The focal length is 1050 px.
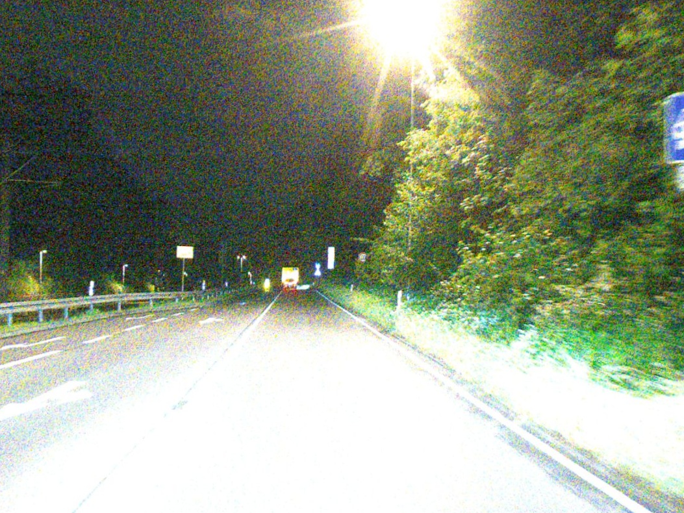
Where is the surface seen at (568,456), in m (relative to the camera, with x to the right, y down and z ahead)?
(1.96, 1.65, 9.12)

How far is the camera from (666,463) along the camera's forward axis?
7.88 metres

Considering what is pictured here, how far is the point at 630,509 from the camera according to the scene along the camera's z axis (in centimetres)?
709

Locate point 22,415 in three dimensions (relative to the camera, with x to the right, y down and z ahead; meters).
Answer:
(-3.43, 1.63, 11.10)

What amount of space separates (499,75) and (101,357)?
39.2ft

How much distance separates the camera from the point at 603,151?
48.7 feet

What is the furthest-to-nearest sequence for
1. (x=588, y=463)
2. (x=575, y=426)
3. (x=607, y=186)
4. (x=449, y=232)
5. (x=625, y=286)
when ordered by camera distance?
(x=449, y=232), (x=607, y=186), (x=625, y=286), (x=575, y=426), (x=588, y=463)

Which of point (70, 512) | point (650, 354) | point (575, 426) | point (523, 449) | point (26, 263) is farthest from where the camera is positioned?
point (26, 263)

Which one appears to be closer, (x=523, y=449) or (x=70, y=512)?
(x=70, y=512)

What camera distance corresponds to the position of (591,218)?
16.3 metres

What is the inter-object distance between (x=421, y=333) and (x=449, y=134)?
23.9ft

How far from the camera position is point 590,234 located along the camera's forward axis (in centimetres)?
1707

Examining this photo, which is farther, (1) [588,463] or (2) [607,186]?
(2) [607,186]

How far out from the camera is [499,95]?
990 inches

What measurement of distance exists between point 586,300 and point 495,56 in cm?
1287

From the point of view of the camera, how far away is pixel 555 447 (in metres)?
9.56

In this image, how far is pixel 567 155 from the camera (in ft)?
56.7

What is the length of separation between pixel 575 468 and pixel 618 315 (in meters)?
4.98

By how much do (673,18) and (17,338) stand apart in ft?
59.5

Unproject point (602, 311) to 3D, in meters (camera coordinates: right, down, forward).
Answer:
(3.29, 0.67, 13.37)

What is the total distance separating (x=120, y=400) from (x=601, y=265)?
6.58m

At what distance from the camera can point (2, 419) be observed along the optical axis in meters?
10.7

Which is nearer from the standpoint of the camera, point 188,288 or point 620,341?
point 620,341
